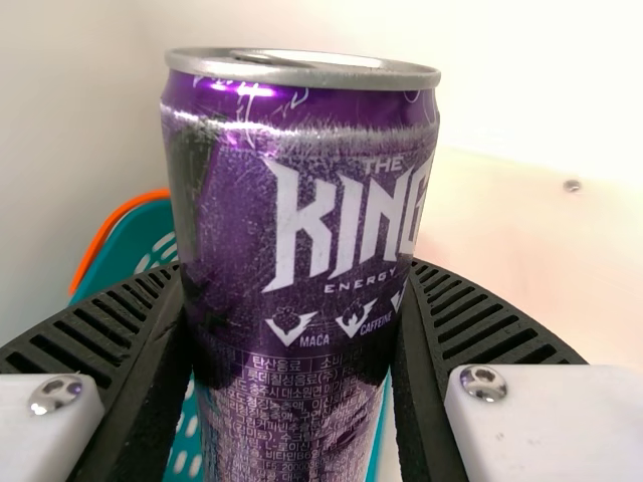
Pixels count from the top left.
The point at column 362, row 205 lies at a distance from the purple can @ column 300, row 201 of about 11 mm.
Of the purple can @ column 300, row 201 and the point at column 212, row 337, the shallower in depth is the purple can @ column 300, row 201.
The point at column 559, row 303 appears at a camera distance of 374 mm.
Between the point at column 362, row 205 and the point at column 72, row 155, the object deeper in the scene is the point at column 72, row 155.
